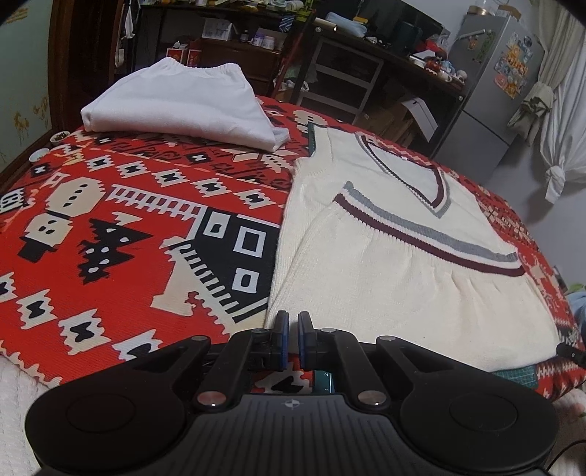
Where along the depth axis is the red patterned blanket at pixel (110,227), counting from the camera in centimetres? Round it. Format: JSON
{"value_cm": 18}
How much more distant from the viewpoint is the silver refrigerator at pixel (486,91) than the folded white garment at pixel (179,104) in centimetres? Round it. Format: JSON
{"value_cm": 83}
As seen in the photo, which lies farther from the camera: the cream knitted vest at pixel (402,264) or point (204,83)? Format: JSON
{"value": "point (204,83)"}
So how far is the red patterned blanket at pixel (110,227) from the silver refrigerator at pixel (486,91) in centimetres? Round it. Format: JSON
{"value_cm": 188}
